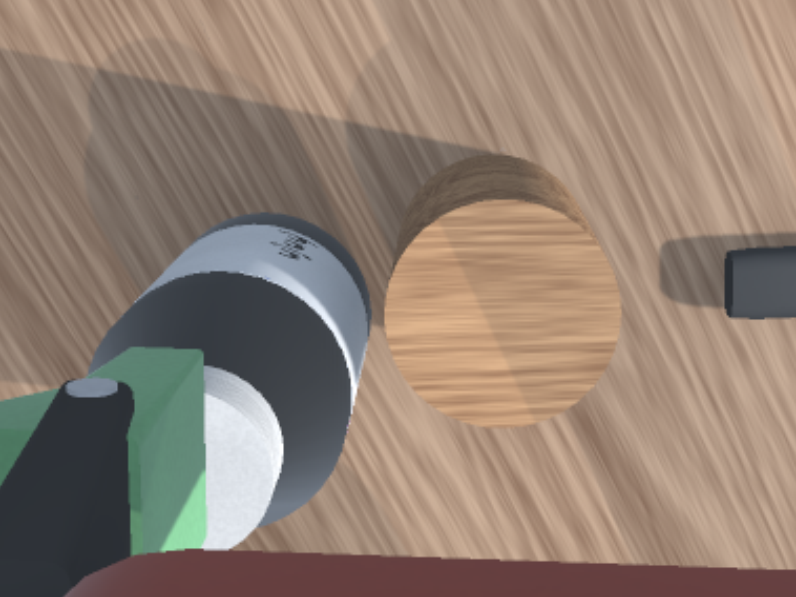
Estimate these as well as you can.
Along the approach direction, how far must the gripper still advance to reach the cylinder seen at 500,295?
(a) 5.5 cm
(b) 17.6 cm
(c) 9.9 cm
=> (c) 9.9 cm
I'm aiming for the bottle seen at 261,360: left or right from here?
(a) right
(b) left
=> (b) left
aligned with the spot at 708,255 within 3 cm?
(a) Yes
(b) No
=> (b) No
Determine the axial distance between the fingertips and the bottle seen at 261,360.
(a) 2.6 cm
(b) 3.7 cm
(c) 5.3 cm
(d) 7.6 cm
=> (d) 7.6 cm
